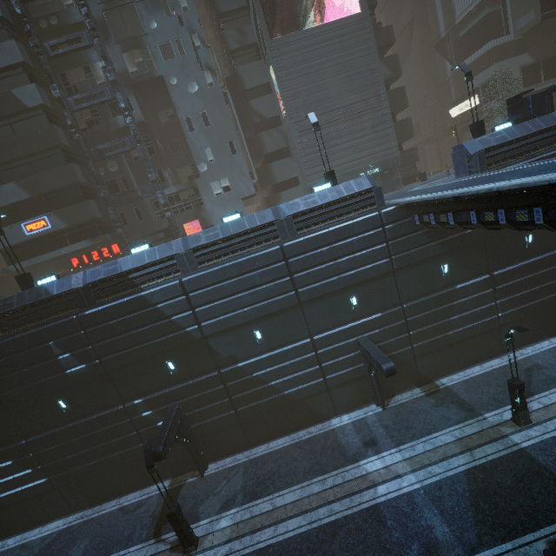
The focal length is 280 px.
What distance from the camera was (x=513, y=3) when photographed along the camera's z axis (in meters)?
32.4

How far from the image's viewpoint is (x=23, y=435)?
54.1 feet

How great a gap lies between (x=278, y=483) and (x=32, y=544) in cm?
1542

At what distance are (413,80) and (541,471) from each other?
56243mm

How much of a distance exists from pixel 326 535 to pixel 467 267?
1627cm

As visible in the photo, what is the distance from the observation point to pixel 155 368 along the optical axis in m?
16.5

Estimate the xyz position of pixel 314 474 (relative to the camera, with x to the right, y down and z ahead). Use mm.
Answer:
(1944, 10612, 14992)

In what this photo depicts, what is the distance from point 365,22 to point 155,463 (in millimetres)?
37709

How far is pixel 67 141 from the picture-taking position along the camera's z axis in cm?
2288

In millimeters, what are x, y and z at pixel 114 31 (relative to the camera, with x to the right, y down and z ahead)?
(-13917, -20930, 23625)

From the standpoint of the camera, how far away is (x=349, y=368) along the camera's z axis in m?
17.7

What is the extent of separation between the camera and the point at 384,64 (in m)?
27.5

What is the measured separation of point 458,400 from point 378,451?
5896mm

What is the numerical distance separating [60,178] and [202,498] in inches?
1001

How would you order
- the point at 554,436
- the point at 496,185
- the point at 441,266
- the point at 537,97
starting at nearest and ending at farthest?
1. the point at 496,185
2. the point at 554,436
3. the point at 441,266
4. the point at 537,97

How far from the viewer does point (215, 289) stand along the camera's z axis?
15.8m

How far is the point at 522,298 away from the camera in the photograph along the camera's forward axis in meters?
18.0

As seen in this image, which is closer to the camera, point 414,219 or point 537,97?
point 414,219

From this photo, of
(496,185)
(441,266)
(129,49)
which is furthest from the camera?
(129,49)

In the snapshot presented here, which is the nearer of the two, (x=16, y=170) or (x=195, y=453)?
(x=195, y=453)

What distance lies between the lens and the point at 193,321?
16.0 m

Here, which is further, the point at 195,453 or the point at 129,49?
the point at 129,49

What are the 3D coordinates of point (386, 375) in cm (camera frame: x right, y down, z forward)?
(538, 486, 1384)
